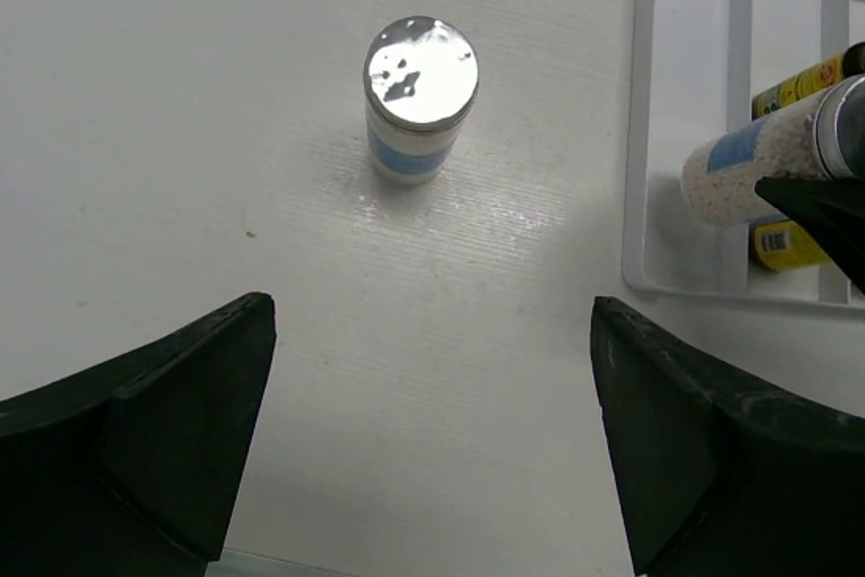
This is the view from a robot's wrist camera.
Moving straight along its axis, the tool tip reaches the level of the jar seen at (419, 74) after 0.178 metres.
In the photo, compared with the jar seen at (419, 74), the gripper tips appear lower.
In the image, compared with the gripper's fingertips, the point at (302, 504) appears lower.
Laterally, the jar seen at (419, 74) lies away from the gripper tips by 0.012 metres to the left.
